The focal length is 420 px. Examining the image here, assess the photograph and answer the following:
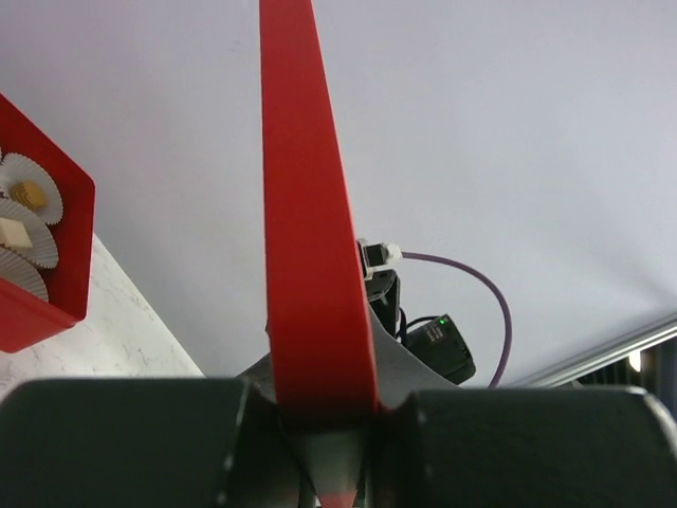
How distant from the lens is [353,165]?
2.032 ft

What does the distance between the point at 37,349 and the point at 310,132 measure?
0.417 meters

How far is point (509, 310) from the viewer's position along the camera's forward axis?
0.803 metres

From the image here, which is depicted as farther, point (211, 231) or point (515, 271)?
point (515, 271)

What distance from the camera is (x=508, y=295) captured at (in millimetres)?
788

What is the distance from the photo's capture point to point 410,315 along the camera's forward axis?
0.769 meters

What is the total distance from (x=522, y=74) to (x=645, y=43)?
20.0 cm

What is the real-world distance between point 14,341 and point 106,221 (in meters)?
0.286

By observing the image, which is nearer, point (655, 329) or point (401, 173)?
point (401, 173)

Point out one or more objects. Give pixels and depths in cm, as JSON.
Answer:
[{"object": "red box", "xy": [49, 280], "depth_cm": 39.4}]

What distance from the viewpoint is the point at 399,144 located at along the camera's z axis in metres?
0.616

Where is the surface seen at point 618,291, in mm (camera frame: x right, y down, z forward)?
(559, 74, 838)

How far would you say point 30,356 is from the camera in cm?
36.5

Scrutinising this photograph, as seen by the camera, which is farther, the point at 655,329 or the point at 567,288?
the point at 655,329

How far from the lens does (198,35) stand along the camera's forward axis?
51.4cm

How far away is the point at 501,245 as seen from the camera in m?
0.731

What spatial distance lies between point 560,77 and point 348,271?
69.1 centimetres

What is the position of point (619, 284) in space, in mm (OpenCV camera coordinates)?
(555, 58, 830)
